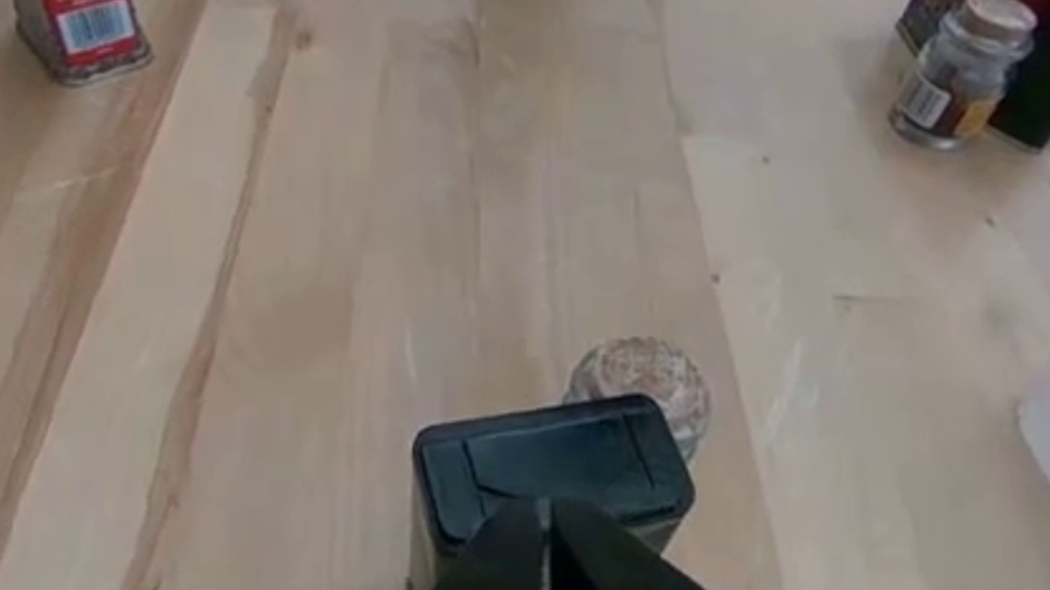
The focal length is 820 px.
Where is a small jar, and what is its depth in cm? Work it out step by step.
Pixel: (955, 84)
Endpoints: (923, 46), (1002, 92)
Apparent span = sqrt((1002 - 923)^2 + (92 - 46)^2) = 91 px
Actual span: about 4.0 cm
Distance = focal length * actual span / apparent span = 820 * 4.0 / 91 = 36.0 cm
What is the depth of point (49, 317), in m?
0.29
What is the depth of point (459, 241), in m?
0.33
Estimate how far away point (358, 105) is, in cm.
37.8
